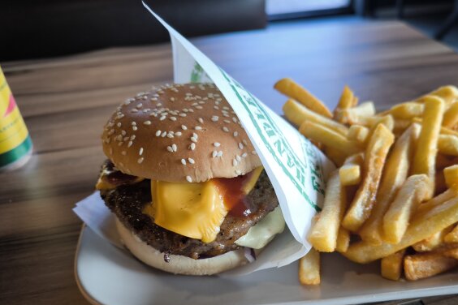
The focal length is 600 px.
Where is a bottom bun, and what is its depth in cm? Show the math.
Position in the image: (179, 260)
Opposite edges: (123, 242), (248, 262)
Apparent span = √((248 - 123)² + (262 - 242)²) = 127 px
Real span ≈ 8.5 cm
Depth = focal length · real span / apparent span = 600 · 8.5 / 127 = 40.2 cm
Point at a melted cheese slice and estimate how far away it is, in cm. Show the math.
Position in the image: (193, 205)
Opposite edges: (144, 212), (253, 187)
Apparent span = √((253 - 144)² + (212 - 187)²) = 112 px
Real span ≈ 7.2 cm
Depth = focal length · real span / apparent span = 600 · 7.2 / 112 = 38.6 cm
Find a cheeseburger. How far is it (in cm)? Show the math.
Position in the image: (186, 181)
Opposite edges: (136, 96), (236, 265)
Apparent span = √((236 - 136)² + (265 - 96)²) = 196 px
Real span ≈ 13.0 cm
Depth = focal length · real span / apparent span = 600 · 13.0 / 196 = 39.8 cm
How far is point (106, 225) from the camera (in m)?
0.437
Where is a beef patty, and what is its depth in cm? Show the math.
Position in the image: (177, 242)
Opposite edges: (107, 206), (271, 211)
Apparent span = √((271 - 107)² + (211 - 206)²) = 164 px
Real span ≈ 11.0 cm
Depth = focal length · real span / apparent span = 600 · 11.0 / 164 = 40.2 cm
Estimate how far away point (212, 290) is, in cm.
39.6
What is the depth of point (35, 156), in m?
0.551
